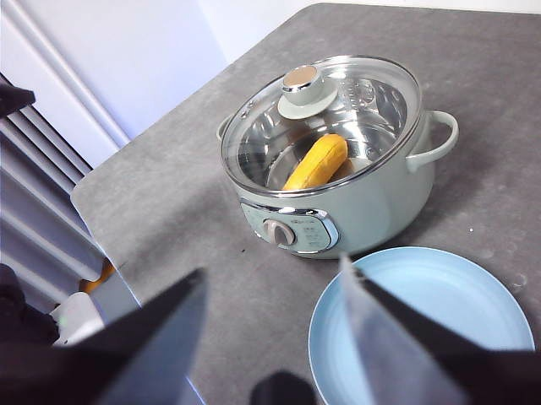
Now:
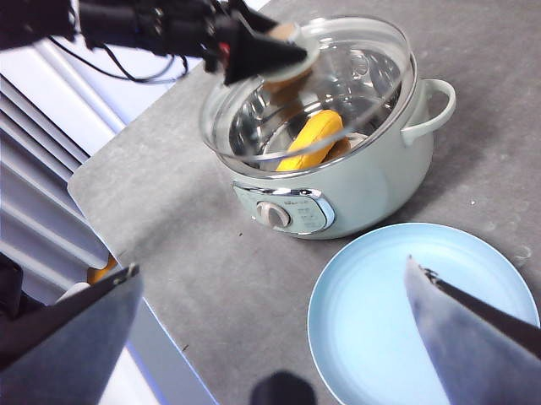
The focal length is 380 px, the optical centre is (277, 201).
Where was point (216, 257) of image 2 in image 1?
[218, 272]
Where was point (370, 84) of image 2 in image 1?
[376, 111]
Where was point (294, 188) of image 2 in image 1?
[300, 208]
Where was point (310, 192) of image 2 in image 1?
[316, 212]
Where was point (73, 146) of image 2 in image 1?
[76, 156]
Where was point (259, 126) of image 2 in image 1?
[266, 145]
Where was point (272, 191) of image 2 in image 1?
[278, 209]
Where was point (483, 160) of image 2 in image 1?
[482, 190]
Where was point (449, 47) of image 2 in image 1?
[450, 81]
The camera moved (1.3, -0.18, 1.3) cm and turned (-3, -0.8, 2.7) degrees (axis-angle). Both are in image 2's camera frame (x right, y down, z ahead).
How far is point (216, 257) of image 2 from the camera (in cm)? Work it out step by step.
Same point in image 1: (218, 272)
Lens distortion: small
Without the rotation = (218, 272) rotated by (3, 0.8, -2.7) degrees = (227, 254)
Parallax in x = 227 - 216 = 11 px
Pixels from centre = 227 - 277 = -50 px
Depth = (focal length * move right - pixels from centre * move ahead) / parallax = (380 * 1.3 - (-50) * 1.3) / 11 = (494 - (-65)) / 11 = 559 / 11 = 50.8 cm
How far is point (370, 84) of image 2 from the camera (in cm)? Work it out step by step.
Same point in image 1: (376, 111)
Lens distortion: small
Without the rotation = (376, 111) rotated by (3, 0.8, -2.7) degrees = (378, 85)
Parallax in x = 378 - 370 = 8 px, too small to triangulate
Estimated depth: about 47.3 cm
